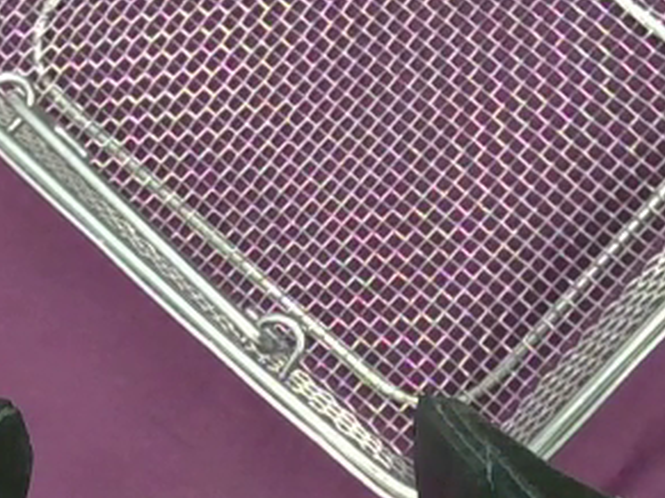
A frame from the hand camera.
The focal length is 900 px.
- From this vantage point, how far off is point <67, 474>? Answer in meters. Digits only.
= 0.316
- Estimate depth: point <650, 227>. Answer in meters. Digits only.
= 0.304
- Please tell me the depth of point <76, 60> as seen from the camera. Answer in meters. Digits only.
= 0.328
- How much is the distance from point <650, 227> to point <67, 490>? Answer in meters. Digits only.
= 0.222
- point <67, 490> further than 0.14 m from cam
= yes
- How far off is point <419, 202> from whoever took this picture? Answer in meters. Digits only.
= 0.311
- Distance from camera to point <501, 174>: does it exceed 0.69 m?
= no
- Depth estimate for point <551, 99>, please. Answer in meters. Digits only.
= 0.311
